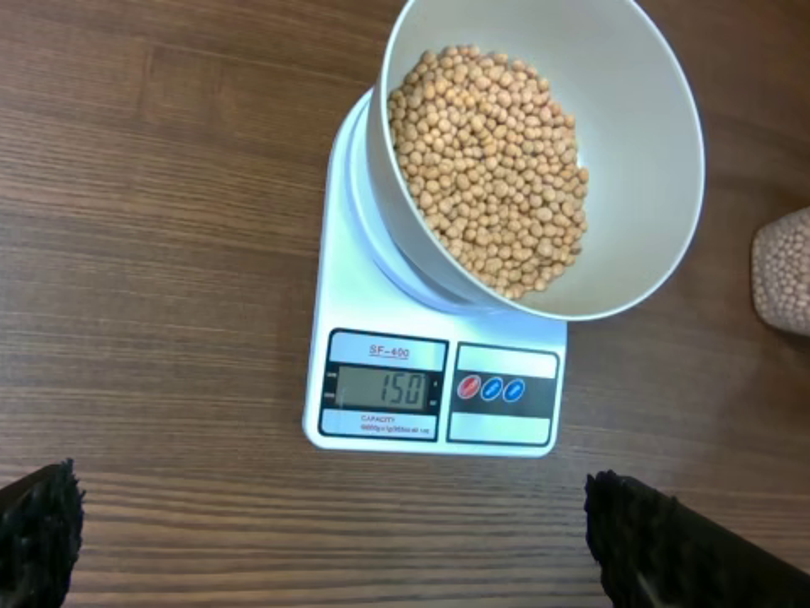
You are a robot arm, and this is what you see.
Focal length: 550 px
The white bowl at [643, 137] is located twenty-seven centimetres from the end effector's fingertips.
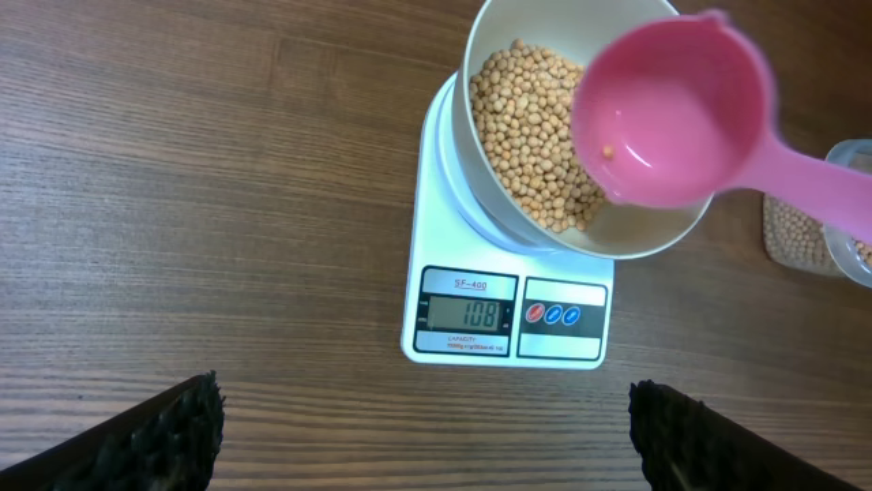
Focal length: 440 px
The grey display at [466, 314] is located nineteen centimetres from the end effector's fingertips.
